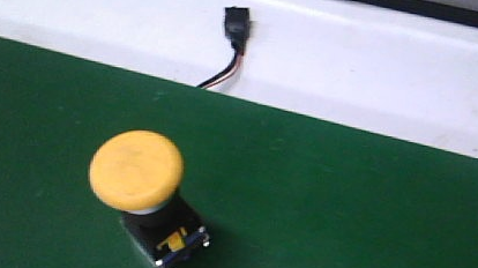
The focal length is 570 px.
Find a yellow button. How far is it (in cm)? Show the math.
Position in the image: (136, 170)
Opposite edges: (89, 170), (183, 170)
Span in pixels = 183 - 89 = 94 px
Actual span ≈ 3.6 cm
Depth = focal length * actual span / span in pixels = 570 * 3.6 / 94 = 21.8 cm
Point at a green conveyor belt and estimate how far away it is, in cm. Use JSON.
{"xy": [355, 237], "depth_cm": 29.5}
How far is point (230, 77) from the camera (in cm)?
44.0
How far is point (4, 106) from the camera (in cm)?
34.7
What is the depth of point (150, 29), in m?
0.472
